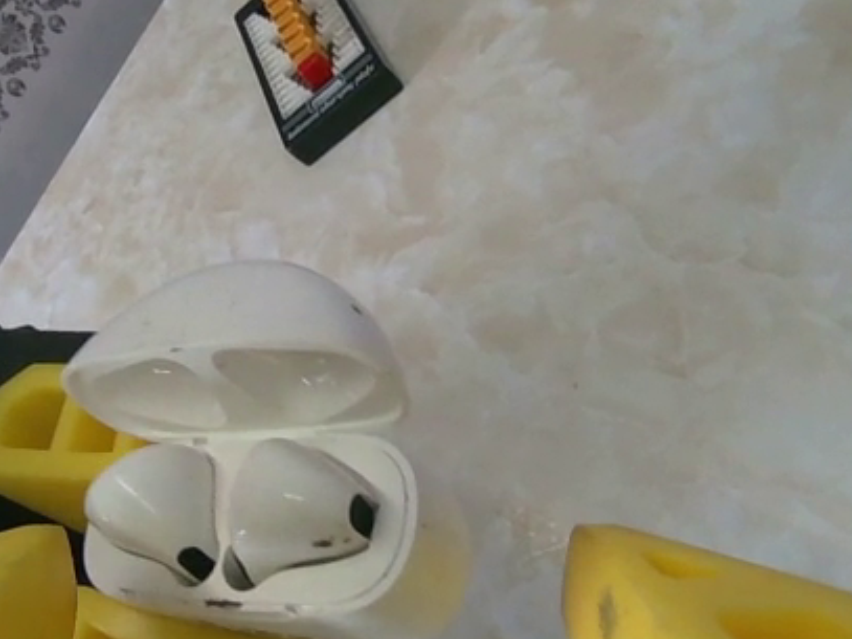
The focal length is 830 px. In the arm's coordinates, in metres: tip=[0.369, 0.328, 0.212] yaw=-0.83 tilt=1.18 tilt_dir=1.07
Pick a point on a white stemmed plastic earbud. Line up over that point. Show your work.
White stemmed plastic earbud: pixel (153, 499)
Where the gripper would land: (320, 567)
Gap right in the picture ≈ -0.017 m
Gap up in the picture ≈ 0.008 m
Picture right, in the arm's axes = (cos(yaw), sin(yaw)) = (cos(-0.83), sin(-0.83)) = (0.675, -0.738)
Picture up, in the arm's axes = (-sin(yaw), cos(yaw)) = (0.738, 0.675)
Move = gap right * picture right + gap up * picture up = -0.017 * (0.675, -0.738) + 0.008 * (0.738, 0.675) = (-0.006, 0.018) m
Goal = tip + move = (0.369, 0.328) + (-0.006, 0.018) = (0.363, 0.346) m
Distance to move = sqrt((-0.006)^2 + 0.018^2) = 0.019 m
Lined up to begin with (within 0.02 m)? 0.019 < 0.02, so yes
